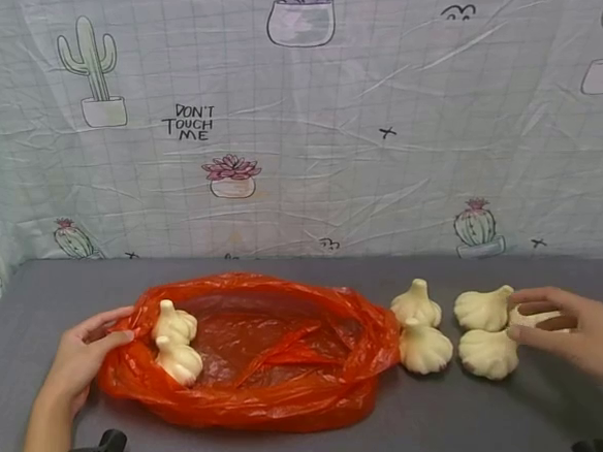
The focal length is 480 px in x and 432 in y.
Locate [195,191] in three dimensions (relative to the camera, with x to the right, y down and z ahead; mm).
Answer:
(-157, -57, 711)

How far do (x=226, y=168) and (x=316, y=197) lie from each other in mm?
139

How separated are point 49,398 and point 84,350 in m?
0.067

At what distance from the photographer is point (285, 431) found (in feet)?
1.864

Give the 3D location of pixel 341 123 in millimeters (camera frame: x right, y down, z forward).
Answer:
(51, -150, 662)

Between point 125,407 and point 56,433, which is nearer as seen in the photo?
point 56,433

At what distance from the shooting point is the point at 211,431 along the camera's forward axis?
22.04 inches

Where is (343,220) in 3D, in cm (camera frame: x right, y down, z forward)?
(6.0, -1.0, 76.5)

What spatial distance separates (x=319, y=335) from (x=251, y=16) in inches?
17.65

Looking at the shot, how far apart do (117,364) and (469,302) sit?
0.444 m

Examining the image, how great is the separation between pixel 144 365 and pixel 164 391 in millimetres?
50

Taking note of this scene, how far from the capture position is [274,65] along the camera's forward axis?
1.947 ft

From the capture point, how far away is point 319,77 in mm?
613

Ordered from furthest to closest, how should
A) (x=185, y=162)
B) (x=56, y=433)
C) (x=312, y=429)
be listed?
(x=185, y=162) → (x=312, y=429) → (x=56, y=433)

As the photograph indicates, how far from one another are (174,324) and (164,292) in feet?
0.168

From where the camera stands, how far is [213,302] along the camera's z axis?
2.262 ft

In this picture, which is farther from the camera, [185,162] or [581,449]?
[185,162]

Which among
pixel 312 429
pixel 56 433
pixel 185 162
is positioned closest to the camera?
pixel 56 433

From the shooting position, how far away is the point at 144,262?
0.791 metres

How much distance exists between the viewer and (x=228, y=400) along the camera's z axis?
0.513m

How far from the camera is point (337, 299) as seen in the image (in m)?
0.652

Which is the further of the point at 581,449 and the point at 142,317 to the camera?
the point at 142,317

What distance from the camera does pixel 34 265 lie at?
0.744 metres
